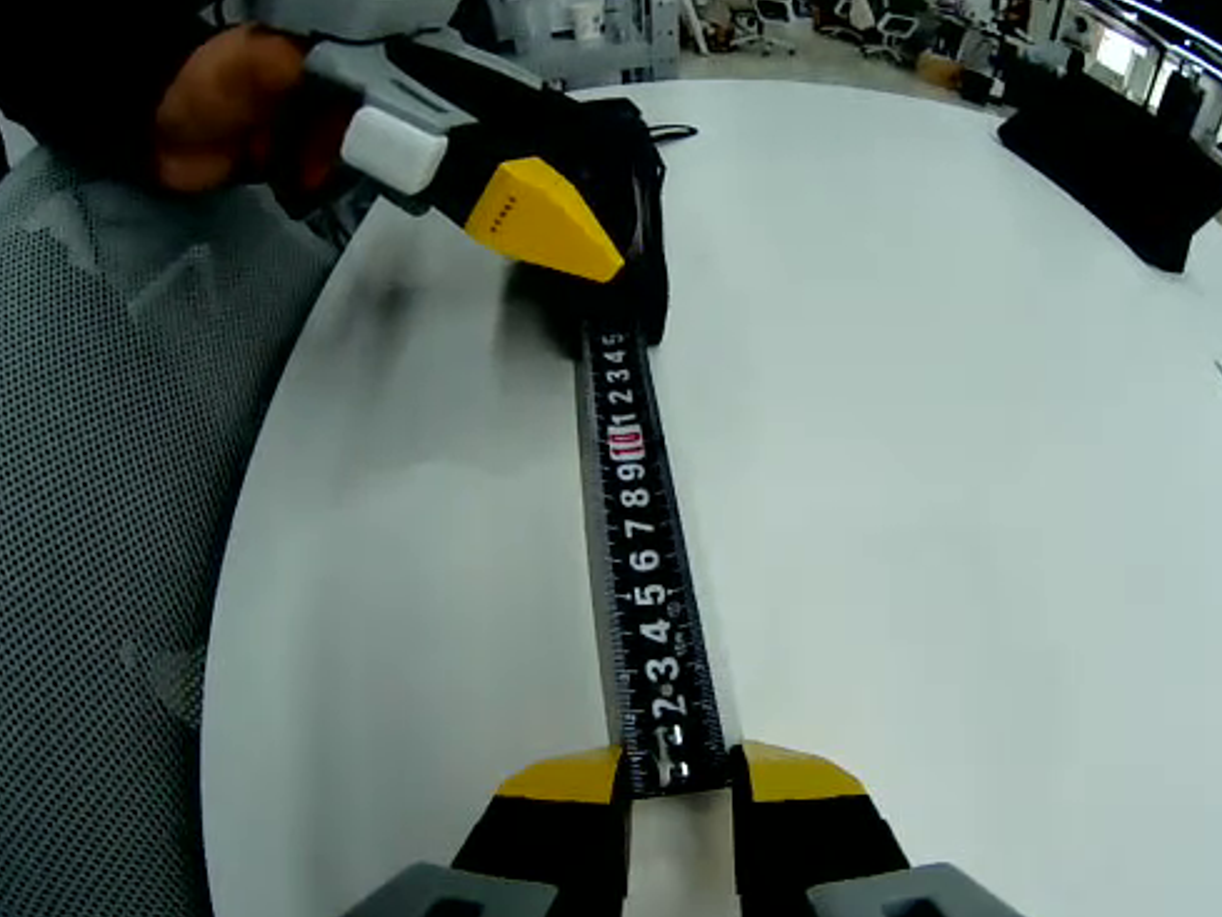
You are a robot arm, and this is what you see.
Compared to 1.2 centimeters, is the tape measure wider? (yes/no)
yes
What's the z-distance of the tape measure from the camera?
about 12.8 centimeters
